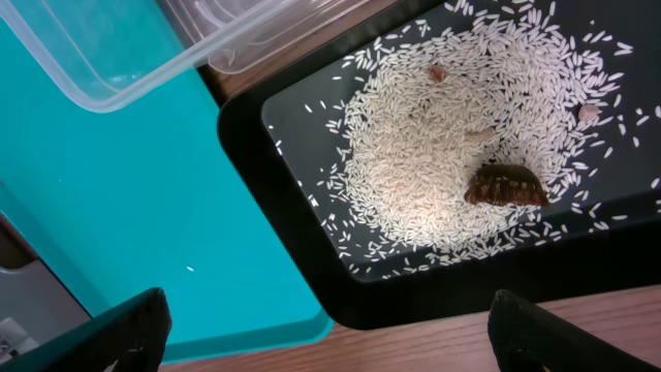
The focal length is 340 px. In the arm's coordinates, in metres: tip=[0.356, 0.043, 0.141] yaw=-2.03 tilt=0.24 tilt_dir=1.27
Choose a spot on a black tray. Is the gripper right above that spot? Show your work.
Black tray: at (604, 261)
Going straight down, the gripper lands at: (381, 142)
Error right in the image ≈ 0.143 m
Error up in the image ≈ -0.059 m
Image right, in the arm's axes = (cos(yaw), sin(yaw)) = (cos(-2.03), sin(-2.03)) = (-0.443, -0.896)
Image up, in the arm's axes = (-sin(yaw), cos(yaw)) = (0.896, -0.443)
Move = error right × image right + error up × image up = 0.143 × (-0.443, -0.896) + (-0.059) × (0.896, -0.443) = (-0.116, -0.102) m
Goal = tip + move = (0.356, 0.043) + (-0.116, -0.102) = (0.240, -0.059) m
Length of the move = √((-0.116)² + (-0.102)²) = 0.154 m
Lined up (within 0.02 m)? 0.154 ≥ 0.02, so no
